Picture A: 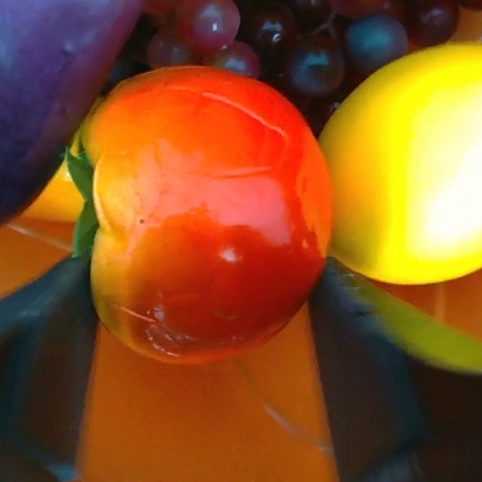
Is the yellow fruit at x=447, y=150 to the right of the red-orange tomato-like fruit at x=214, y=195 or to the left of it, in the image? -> right
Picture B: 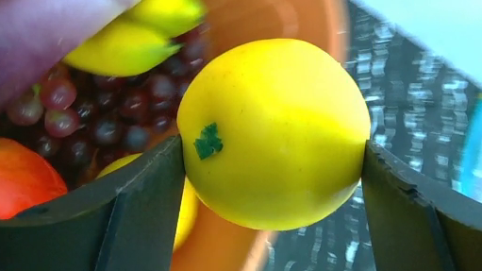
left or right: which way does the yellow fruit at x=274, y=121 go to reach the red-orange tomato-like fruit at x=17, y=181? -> left
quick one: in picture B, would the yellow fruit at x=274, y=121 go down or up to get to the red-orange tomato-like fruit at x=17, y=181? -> down
